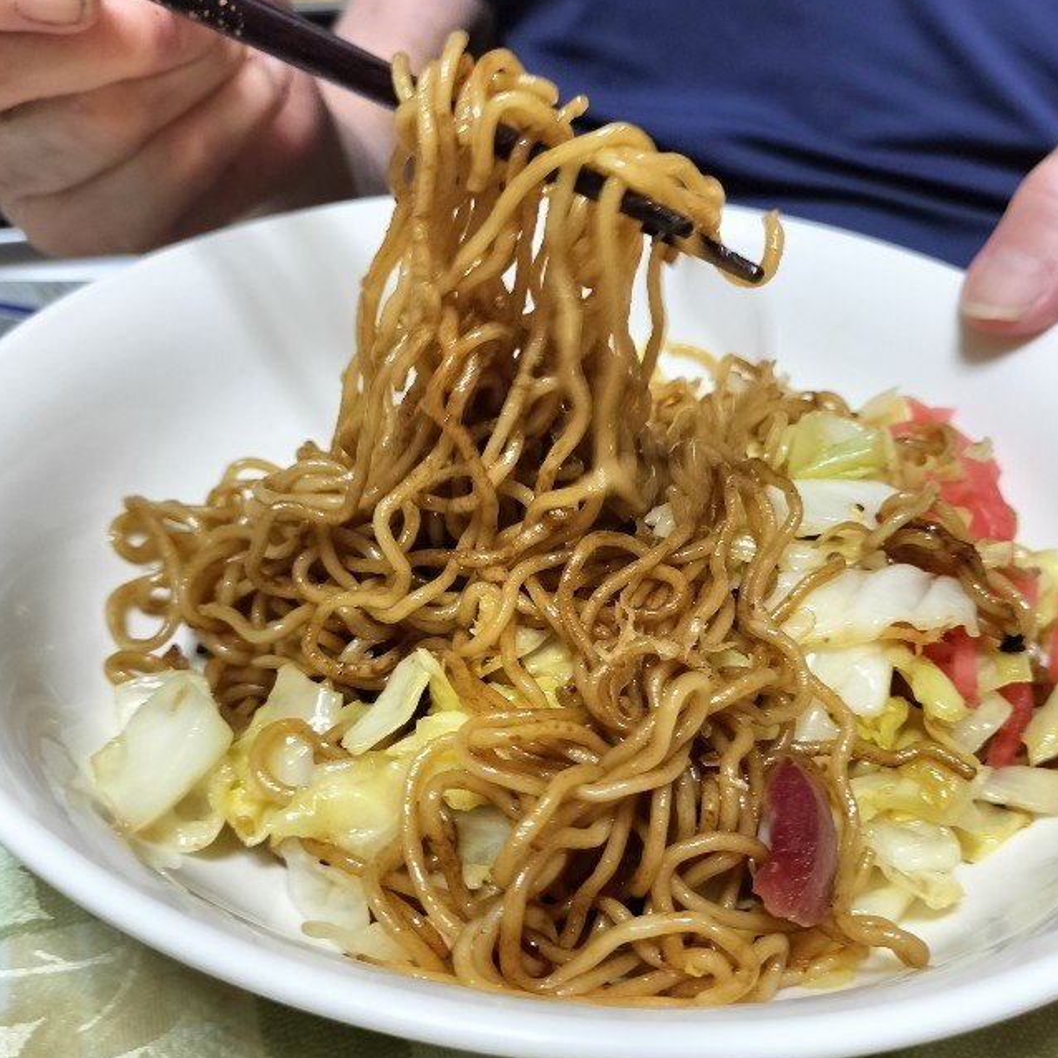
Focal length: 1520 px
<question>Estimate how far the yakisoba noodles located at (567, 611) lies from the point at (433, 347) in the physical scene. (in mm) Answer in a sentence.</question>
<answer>My estimate is 51 mm.</answer>
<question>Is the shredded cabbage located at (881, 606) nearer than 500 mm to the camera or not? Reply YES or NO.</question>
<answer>YES</answer>
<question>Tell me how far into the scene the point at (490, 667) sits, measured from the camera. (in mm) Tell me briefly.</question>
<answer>Looks like 263 mm.</answer>
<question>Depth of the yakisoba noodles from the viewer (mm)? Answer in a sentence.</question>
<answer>It's about 259 mm away.</answer>
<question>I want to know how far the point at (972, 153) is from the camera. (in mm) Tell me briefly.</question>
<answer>About 399 mm from the camera.</answer>
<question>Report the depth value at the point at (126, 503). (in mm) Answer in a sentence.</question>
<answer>The point at (126, 503) sits about 296 mm away.</answer>
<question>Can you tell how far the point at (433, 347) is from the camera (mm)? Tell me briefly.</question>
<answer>Looks like 263 mm.</answer>
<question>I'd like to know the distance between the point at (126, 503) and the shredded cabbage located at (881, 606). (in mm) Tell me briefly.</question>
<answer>Straight line: 145 mm.</answer>
